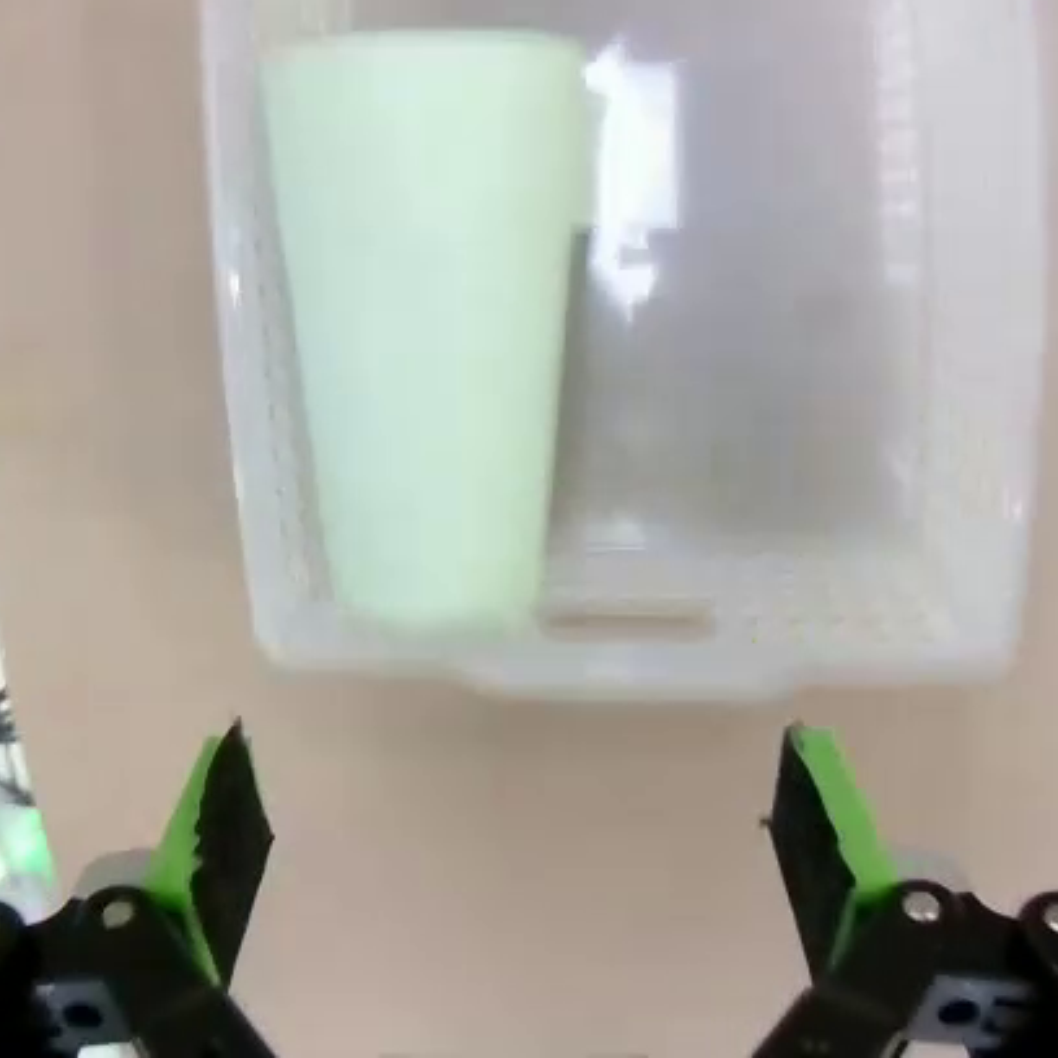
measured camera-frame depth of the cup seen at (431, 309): 8.6 in
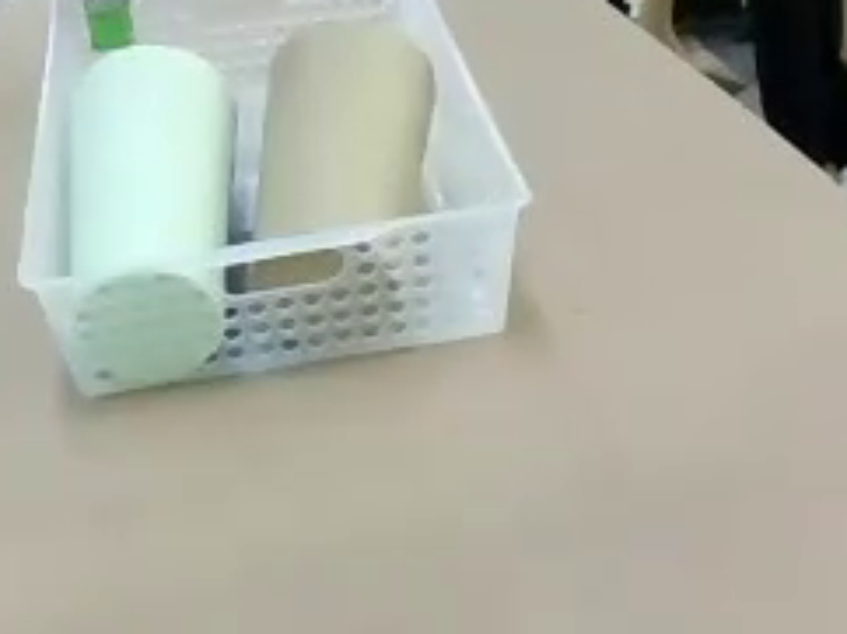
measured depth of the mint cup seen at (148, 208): 20.8 in
